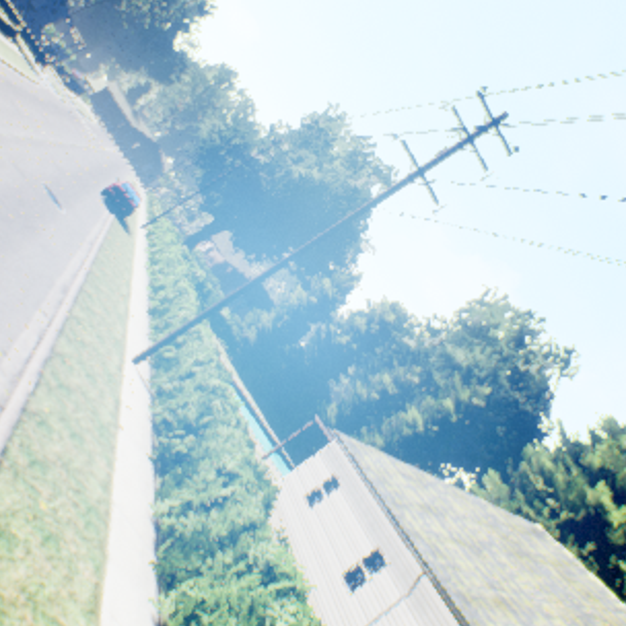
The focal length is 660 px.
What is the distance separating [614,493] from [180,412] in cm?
4606

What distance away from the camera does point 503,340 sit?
2573 inches

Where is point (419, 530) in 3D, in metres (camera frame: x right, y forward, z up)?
(3.38, 22.36, -6.73)

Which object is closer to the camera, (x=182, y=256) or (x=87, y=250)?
(x=87, y=250)

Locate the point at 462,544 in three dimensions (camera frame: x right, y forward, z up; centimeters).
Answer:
(477, 2243, -719)

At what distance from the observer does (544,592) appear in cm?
2118

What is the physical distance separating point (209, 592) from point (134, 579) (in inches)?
41.1

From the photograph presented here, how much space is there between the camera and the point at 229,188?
66037 millimetres

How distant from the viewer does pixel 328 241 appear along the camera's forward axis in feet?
239

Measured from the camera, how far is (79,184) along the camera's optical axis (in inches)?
1144

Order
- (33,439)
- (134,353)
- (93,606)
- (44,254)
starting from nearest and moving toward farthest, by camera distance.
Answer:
(93,606)
(33,439)
(44,254)
(134,353)

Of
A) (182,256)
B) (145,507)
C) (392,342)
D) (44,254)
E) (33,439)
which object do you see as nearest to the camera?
(33,439)

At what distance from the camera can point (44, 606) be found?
21.5ft

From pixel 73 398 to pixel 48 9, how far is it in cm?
7464

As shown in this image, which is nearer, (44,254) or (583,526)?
(44,254)

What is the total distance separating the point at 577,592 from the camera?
22.0 meters

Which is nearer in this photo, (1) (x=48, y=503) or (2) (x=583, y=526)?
(1) (x=48, y=503)

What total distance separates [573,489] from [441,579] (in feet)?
118

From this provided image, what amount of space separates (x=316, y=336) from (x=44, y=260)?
40.4 meters

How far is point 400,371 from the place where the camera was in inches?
2213

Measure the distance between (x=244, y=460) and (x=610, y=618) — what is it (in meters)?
15.0

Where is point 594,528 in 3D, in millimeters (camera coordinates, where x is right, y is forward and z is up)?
(20267, 50437, -15040)

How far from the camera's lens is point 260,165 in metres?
64.1
